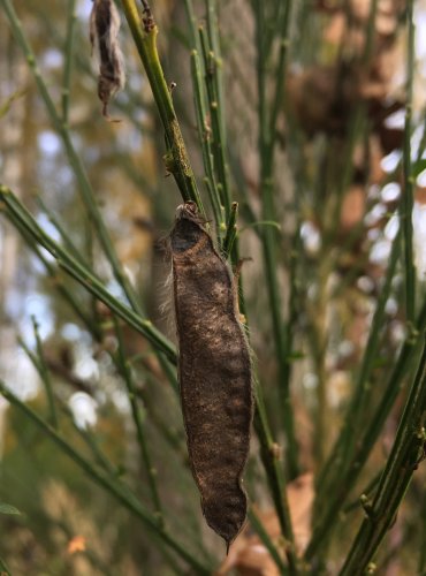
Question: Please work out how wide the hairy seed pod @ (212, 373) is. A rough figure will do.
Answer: 1 cm

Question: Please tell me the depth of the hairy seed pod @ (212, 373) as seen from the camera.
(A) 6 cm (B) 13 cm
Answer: (B)

